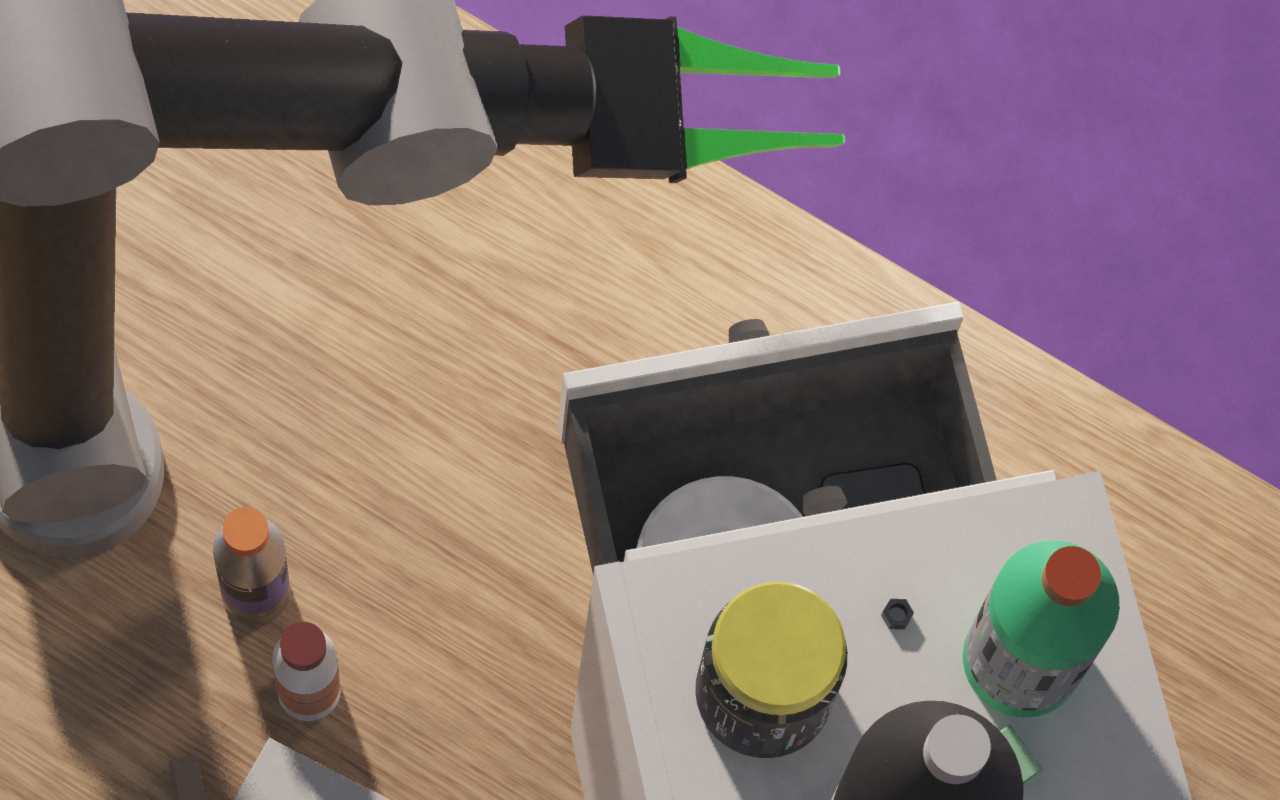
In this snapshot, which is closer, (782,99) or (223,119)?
(223,119)

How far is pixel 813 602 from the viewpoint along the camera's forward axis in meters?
1.815

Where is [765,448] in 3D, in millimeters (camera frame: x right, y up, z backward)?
(84, -32, -2202)

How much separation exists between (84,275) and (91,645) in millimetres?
424

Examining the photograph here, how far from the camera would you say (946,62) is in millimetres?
3264

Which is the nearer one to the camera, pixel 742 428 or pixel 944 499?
pixel 944 499

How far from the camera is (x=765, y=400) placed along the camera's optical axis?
85.77 inches

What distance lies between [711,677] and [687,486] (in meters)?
0.354

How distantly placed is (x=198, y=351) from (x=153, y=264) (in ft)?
0.246

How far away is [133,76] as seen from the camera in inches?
68.51

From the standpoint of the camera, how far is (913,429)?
2213mm

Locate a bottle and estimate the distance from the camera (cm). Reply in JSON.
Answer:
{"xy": [306, 672], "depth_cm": 217.1}

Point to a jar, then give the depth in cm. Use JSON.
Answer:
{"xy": [771, 669], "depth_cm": 180.0}

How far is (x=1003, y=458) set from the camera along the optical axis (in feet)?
7.728

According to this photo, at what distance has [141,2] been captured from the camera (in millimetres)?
2444

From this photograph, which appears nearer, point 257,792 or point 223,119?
point 223,119

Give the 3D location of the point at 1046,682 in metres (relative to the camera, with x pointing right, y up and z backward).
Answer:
(0.226, -0.157, -1.834)

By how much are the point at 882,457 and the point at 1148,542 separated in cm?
24.8

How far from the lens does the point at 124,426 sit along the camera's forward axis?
7.200 feet
